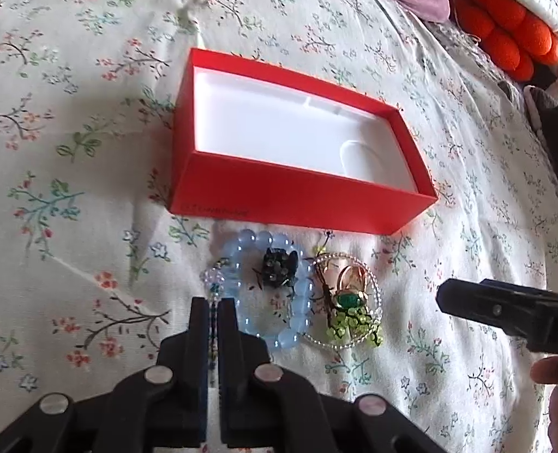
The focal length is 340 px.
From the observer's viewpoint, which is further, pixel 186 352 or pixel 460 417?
pixel 460 417

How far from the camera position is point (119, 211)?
0.172 meters

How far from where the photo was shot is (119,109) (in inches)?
7.94

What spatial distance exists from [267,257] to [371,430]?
0.144 m

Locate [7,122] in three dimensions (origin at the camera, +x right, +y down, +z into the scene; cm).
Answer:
(-17.5, -7.1, 15.9)

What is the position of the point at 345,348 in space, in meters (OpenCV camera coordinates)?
(0.045, 0.077, 0.202)

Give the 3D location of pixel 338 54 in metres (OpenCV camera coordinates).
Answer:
(0.078, -0.200, 0.358)

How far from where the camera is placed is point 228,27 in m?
0.294

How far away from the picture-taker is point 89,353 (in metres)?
0.136

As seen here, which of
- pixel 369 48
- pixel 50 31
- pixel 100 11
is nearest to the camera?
pixel 50 31

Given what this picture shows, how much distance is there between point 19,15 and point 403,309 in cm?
43.1

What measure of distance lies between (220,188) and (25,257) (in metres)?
0.113

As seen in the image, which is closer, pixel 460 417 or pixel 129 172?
pixel 129 172

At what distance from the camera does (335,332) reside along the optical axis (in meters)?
0.204

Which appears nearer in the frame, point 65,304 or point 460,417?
point 65,304

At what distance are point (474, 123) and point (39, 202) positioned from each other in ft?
1.886

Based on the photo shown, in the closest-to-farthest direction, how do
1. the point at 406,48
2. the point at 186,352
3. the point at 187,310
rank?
the point at 186,352 → the point at 187,310 → the point at 406,48

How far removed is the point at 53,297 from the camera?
5.40 inches

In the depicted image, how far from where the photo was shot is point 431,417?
0.677 ft

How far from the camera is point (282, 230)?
0.221 meters

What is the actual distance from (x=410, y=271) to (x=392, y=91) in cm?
23.0

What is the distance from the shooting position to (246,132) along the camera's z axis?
0.197 metres

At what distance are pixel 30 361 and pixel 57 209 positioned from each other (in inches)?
3.36
